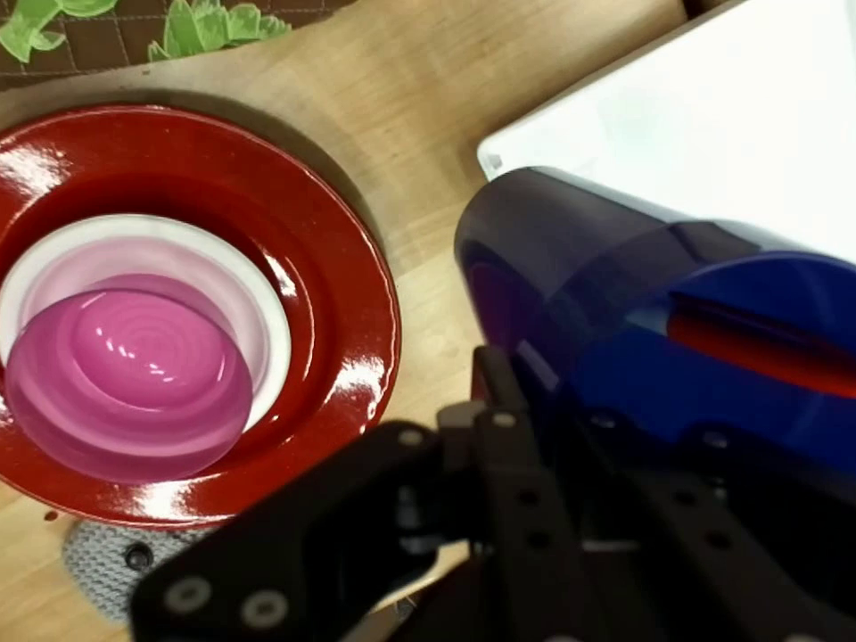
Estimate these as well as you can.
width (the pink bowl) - 4.6 in
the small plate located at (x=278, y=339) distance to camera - 14.3 in
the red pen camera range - 6.7 in
